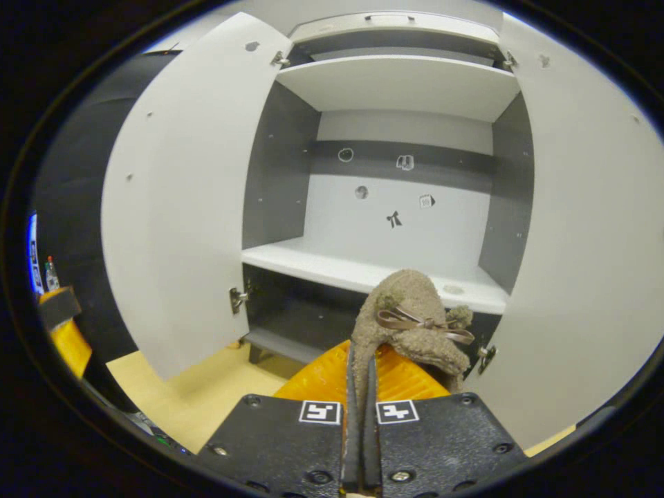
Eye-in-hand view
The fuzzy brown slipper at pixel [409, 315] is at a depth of 13 centimetres.
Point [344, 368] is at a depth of 10 centimetres.
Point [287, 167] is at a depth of 50 centimetres.
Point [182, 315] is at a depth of 28 centimetres.
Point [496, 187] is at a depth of 38 centimetres.
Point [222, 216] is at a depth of 34 centimetres.
